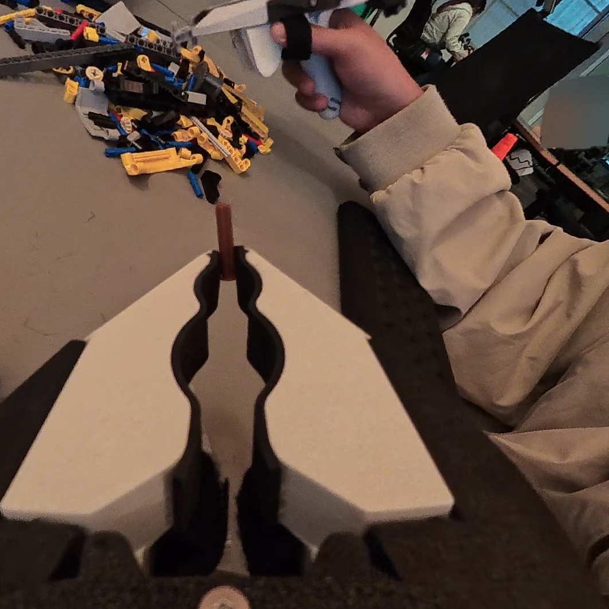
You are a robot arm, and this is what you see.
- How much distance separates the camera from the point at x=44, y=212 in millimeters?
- 234 millimeters
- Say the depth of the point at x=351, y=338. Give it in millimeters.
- 99 millimeters
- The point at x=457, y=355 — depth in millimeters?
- 432 millimeters
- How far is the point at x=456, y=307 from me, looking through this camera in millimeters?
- 451 millimeters
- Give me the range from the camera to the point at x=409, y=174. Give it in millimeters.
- 434 millimeters
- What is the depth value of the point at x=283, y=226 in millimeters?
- 395 millimeters
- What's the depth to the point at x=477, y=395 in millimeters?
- 426 millimeters
